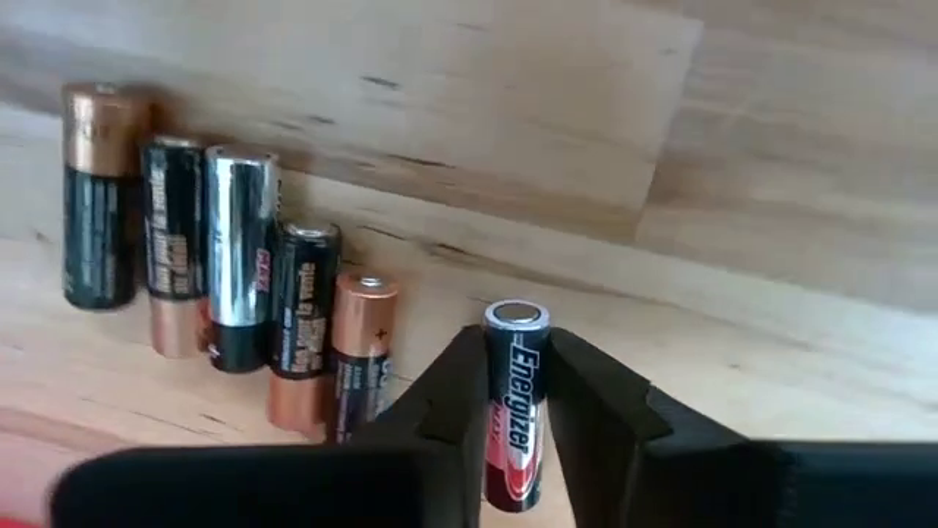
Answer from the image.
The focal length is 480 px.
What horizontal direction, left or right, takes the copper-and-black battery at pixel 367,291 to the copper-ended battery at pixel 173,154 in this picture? Left
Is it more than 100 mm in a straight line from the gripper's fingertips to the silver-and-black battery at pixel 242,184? No
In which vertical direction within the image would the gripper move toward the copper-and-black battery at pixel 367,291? Up
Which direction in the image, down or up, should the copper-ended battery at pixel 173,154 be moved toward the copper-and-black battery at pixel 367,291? Down
